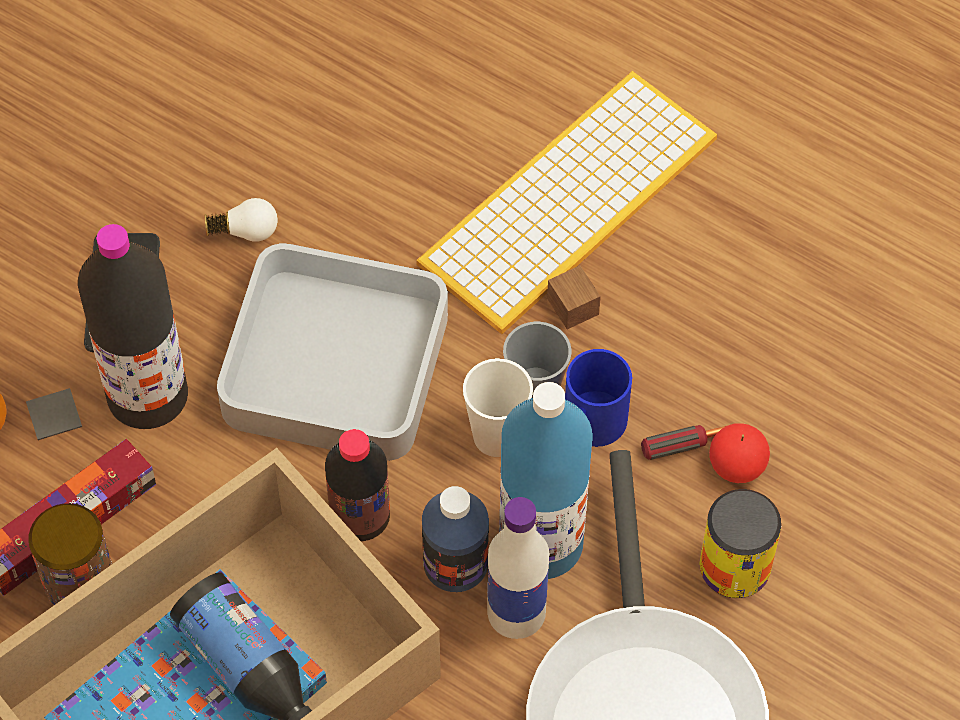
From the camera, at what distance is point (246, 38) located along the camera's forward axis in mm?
2989

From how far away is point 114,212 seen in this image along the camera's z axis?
2.867 meters

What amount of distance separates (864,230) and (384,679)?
2.595 feet

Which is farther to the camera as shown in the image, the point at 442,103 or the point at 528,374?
the point at 442,103

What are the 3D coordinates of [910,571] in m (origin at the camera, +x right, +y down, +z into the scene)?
(0.447, 0.219, 2.647)

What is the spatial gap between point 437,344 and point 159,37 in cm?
54.3

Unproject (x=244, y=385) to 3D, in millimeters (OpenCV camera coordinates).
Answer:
(-254, 28, 2752)

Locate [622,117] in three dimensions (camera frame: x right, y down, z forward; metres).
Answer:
(0.163, -0.277, 2.913)

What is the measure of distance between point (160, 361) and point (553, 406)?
1.525 ft

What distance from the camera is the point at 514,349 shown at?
8.923 ft

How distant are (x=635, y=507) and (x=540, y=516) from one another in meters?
0.146

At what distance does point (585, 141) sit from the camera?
2.897 meters

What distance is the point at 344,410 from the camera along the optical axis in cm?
273.7

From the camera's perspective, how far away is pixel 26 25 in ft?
9.835

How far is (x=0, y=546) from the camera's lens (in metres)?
2.612

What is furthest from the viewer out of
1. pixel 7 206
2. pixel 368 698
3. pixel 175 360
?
pixel 7 206

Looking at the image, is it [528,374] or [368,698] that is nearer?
[368,698]

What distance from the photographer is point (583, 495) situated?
252.3 cm

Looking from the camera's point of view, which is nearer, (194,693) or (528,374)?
(194,693)

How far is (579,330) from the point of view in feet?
9.159

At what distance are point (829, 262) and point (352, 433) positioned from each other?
2.033ft

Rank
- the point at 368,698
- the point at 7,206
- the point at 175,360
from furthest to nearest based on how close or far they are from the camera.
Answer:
the point at 7,206 → the point at 175,360 → the point at 368,698

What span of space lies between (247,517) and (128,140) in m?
0.532
